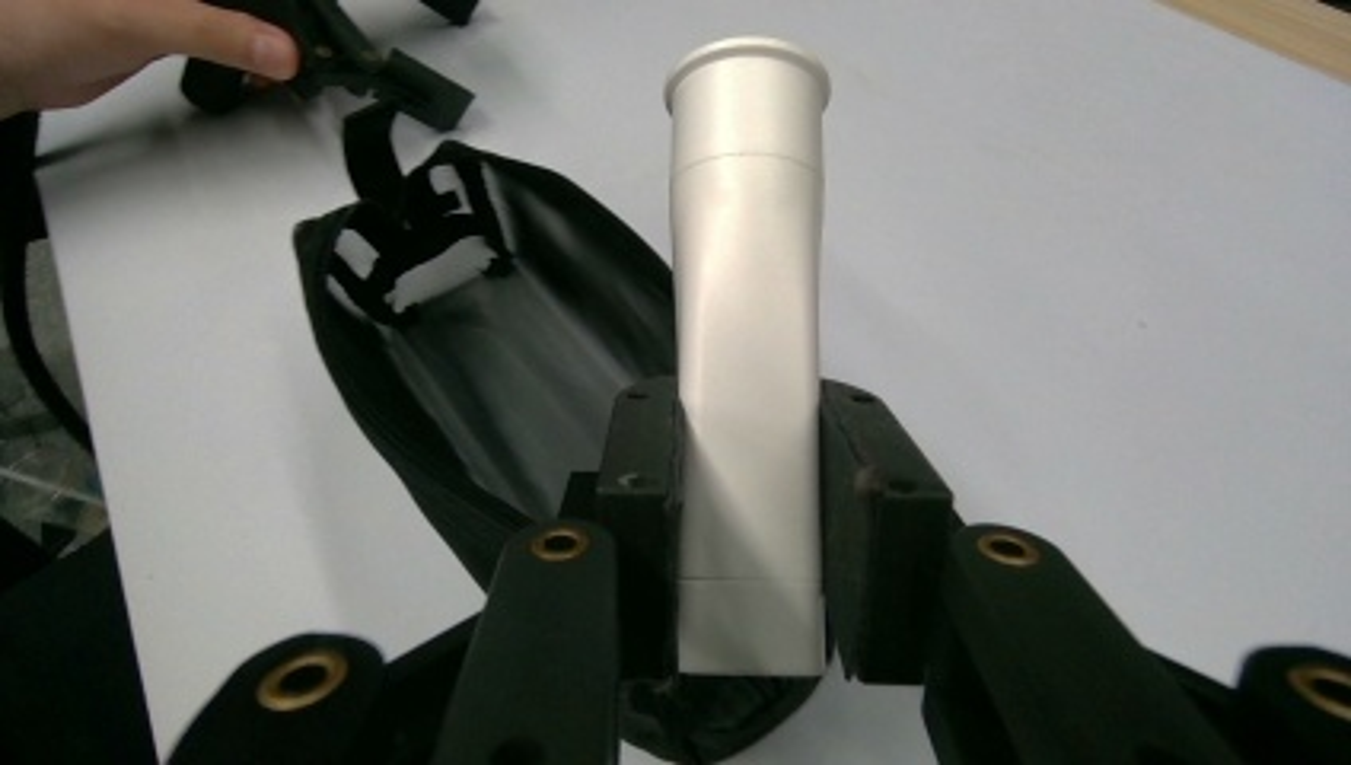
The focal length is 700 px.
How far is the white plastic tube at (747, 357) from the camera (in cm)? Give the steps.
Physical size ≈ 1.9 cm
Edge pixels: (680, 357), (817, 357)
Size in pixels = 817 − 680 = 137 px
Depth = focal length × physical size / size in pixels = 700 × 1.9 / 137 = 9.7 cm
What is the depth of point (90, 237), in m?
0.322
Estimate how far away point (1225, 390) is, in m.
0.228
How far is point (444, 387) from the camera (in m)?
0.252
